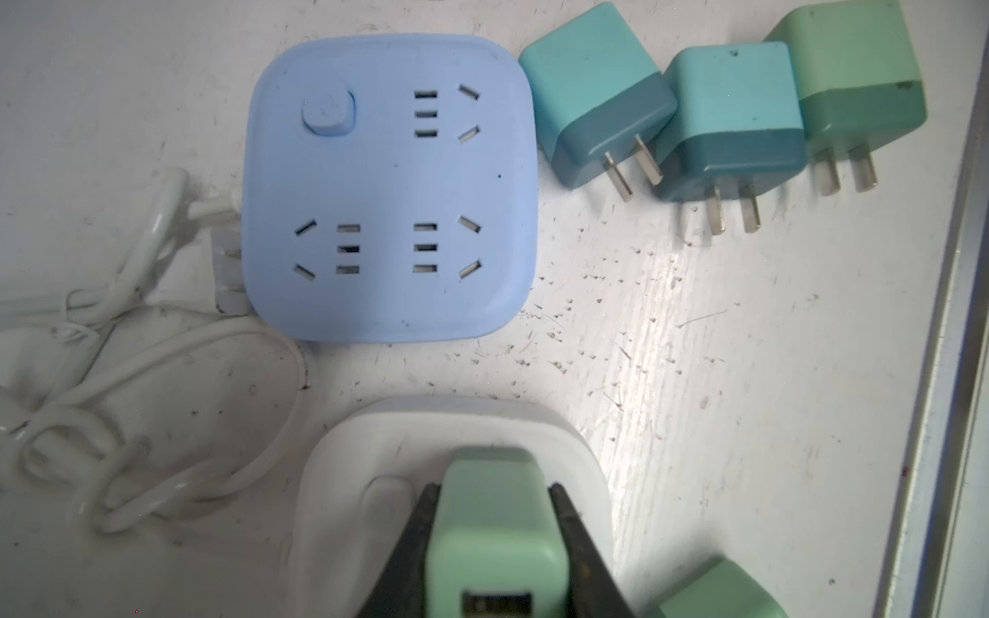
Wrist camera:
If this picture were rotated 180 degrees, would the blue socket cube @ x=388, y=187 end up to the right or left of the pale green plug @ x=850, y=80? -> right
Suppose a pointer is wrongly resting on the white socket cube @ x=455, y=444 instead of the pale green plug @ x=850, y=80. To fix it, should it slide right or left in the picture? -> right
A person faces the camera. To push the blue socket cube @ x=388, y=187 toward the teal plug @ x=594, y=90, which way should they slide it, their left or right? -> left
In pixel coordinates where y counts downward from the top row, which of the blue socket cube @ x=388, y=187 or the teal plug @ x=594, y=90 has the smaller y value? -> the teal plug
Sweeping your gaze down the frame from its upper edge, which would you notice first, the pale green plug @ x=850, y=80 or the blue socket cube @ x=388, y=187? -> the pale green plug
